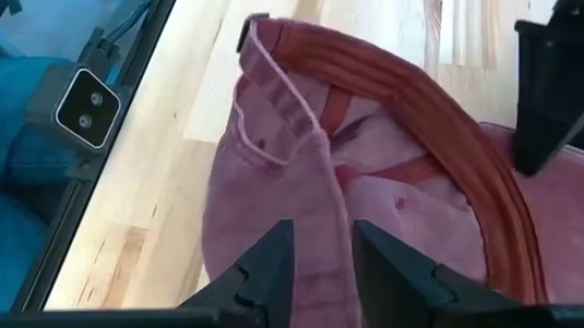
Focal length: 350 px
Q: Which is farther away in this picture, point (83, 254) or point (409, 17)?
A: Point (409, 17).
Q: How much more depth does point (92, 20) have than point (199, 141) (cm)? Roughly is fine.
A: 122 cm.
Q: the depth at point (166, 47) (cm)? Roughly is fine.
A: 30 cm.
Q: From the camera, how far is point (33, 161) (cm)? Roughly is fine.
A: 52 cm.
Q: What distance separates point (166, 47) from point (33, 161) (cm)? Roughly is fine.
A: 37 cm.
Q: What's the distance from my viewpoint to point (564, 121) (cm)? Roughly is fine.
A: 17 cm.
